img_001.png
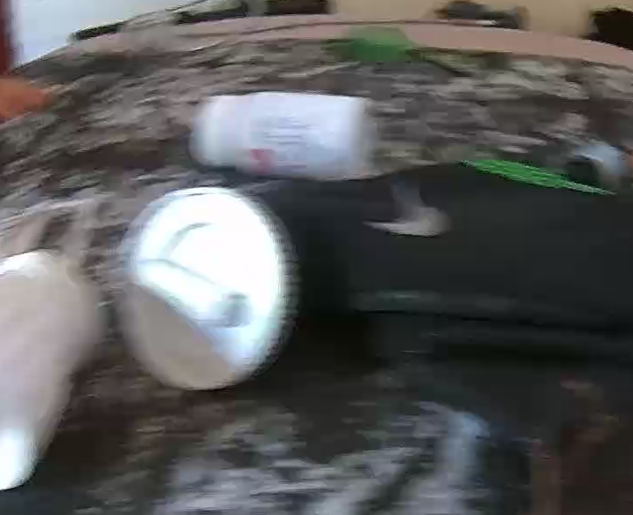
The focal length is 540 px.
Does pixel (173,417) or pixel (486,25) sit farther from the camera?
Pixel (486,25)
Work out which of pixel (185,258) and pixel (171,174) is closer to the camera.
Pixel (185,258)
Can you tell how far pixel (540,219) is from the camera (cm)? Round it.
19 cm
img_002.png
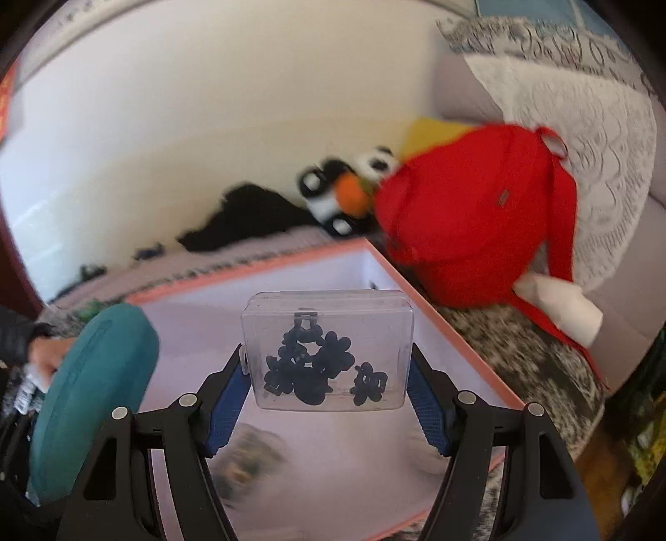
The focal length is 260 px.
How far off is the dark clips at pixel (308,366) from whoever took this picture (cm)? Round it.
10 cm
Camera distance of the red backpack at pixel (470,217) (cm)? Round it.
39 cm
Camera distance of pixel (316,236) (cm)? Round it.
64 cm
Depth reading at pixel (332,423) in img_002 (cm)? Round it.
27 cm
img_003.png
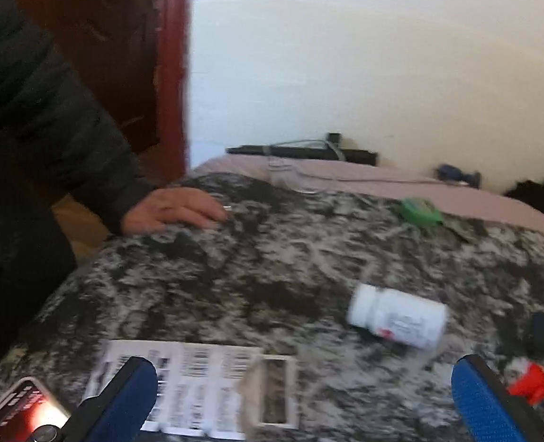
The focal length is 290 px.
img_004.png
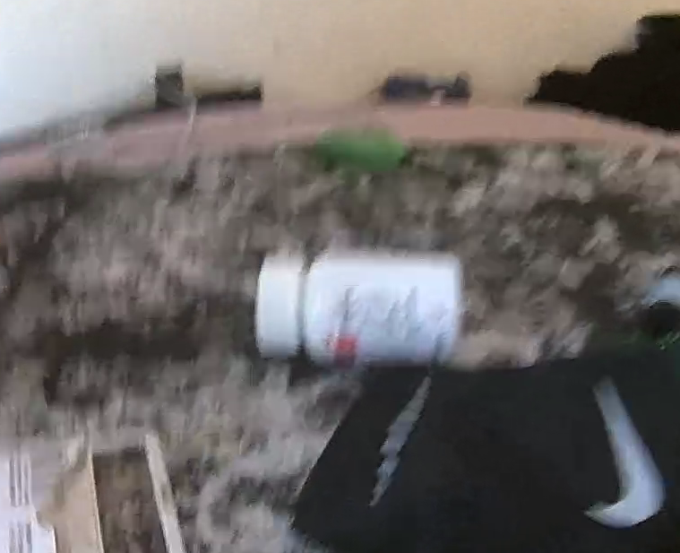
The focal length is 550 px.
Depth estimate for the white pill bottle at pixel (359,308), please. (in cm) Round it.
24 cm
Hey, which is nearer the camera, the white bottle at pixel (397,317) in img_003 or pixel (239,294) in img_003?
The white bottle at pixel (397,317) in img_003
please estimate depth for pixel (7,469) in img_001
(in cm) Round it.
17 cm
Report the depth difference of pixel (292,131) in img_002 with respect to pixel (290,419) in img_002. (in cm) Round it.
36 cm
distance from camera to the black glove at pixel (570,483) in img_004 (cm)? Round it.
17 cm
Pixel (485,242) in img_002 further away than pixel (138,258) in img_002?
Nope
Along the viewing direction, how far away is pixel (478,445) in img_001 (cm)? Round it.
19 cm
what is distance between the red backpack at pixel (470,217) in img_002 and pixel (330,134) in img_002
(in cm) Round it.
50 cm
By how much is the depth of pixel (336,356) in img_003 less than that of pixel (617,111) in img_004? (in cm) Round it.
40 cm
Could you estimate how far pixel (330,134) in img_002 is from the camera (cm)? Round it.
67 cm
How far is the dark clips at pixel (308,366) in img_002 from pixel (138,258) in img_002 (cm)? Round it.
78 cm
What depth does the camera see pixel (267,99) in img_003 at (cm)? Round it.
75 cm
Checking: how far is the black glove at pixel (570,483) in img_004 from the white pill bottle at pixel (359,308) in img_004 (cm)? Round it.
11 cm
